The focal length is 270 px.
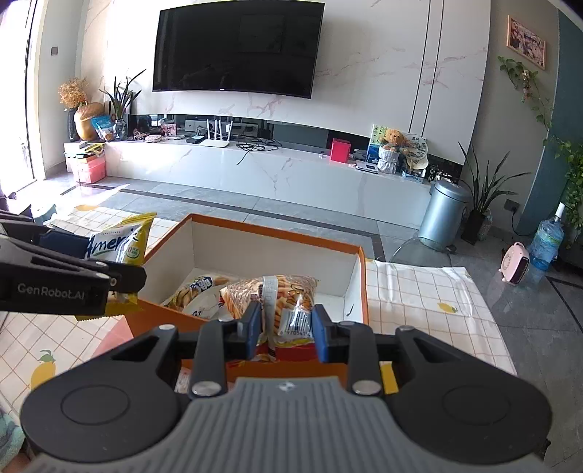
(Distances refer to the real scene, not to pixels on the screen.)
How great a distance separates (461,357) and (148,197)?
1.89 m

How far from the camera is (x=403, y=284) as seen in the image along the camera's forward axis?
0.53 meters

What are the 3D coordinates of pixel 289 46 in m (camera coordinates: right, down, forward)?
(0.002, -1.233, 1.368)

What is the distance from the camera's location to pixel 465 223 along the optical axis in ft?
5.64

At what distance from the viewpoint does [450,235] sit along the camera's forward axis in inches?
57.45

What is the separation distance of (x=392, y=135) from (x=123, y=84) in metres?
2.12

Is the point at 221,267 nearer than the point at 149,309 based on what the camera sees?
No

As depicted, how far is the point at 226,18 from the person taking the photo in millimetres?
1292

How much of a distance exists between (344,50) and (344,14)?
0.892ft

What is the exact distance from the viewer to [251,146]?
1739 mm

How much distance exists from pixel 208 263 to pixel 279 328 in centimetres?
38.0

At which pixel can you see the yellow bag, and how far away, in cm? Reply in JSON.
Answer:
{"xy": [120, 244], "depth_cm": 17.7}

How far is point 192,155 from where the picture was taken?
66.88 inches

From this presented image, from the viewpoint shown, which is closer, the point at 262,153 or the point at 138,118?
the point at 262,153

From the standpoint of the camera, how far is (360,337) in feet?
0.29

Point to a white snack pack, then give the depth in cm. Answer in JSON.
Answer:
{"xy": [199, 291], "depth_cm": 36.8}

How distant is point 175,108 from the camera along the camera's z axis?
1.78 m

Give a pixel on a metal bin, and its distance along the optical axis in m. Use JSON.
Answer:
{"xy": [443, 211], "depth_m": 1.405}

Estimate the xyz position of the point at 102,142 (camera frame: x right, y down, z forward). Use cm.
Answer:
(-151.9, -84.0, 172.4)
